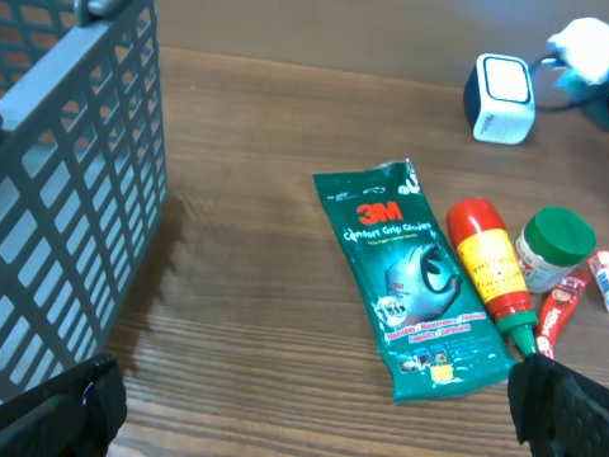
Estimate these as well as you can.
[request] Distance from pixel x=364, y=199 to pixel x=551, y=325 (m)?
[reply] Best guess: 0.249m.
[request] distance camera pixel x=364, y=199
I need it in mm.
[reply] 512mm.
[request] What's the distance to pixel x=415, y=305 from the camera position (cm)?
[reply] Close to 41.7cm.
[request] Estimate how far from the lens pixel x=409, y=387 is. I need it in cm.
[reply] The camera is 36.5cm from pixel x=409, y=387.
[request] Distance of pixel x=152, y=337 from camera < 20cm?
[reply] No.
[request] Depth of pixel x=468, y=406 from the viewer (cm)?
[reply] Somewhere near 37.7cm.
